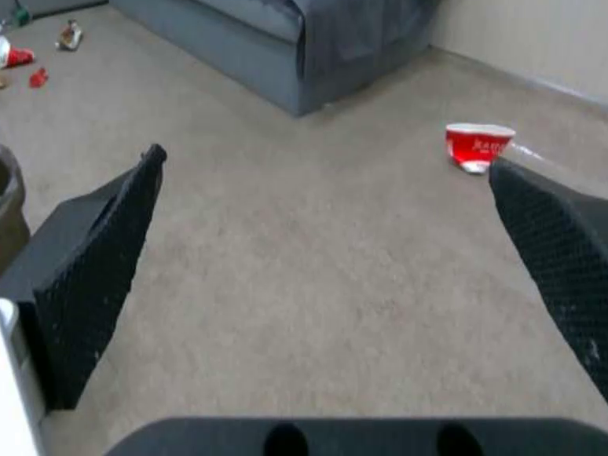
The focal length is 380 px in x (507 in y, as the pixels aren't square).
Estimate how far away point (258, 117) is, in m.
1.113
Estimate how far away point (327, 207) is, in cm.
83.8
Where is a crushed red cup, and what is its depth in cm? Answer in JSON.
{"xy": [474, 144], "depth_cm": 91.0}
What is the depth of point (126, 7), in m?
1.750
